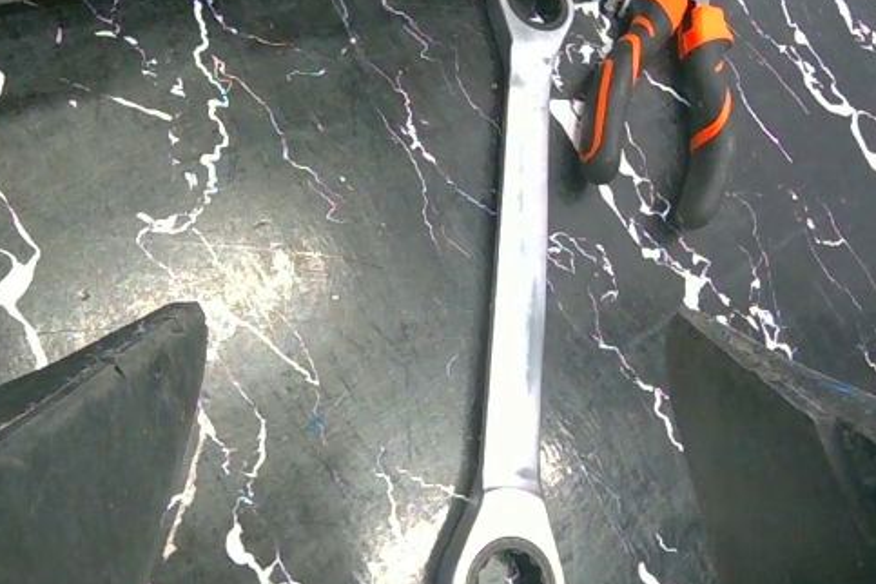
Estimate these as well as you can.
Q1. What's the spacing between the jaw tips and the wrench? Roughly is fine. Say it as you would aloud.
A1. ten centimetres

